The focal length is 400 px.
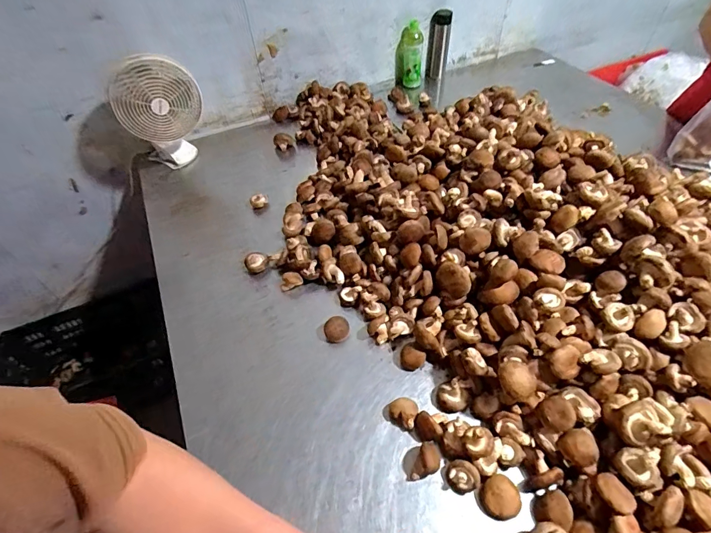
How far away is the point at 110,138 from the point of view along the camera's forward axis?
1.151 m

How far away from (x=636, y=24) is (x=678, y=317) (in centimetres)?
157.3

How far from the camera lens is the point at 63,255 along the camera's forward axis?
51.21 inches

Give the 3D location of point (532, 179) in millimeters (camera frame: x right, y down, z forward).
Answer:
(351, -173, 786)

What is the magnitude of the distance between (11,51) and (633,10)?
2055 millimetres

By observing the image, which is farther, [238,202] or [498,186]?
[238,202]

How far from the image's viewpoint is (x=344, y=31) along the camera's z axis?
3.959 ft

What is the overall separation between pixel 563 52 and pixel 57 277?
6.824 feet

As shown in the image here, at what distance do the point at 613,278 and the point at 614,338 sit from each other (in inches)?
3.91

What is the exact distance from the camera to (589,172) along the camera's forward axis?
77.2 cm

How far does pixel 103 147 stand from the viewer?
1.164 meters

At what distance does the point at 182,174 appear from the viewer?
1.144 metres

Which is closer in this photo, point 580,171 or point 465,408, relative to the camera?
point 465,408

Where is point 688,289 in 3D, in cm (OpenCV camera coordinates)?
(53.0, 3.6, 63.1)

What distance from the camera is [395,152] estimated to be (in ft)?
3.308

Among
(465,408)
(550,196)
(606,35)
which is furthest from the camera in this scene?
(606,35)

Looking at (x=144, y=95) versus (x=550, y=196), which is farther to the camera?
(x=144, y=95)

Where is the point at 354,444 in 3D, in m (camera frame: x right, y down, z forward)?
(-0.002, 0.292, 0.652)

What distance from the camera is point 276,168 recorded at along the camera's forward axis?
1152 millimetres

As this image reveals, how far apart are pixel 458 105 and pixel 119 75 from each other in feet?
2.968

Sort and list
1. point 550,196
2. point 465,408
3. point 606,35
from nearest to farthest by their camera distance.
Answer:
point 465,408, point 550,196, point 606,35

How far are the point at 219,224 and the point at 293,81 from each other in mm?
540

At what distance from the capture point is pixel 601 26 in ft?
5.188
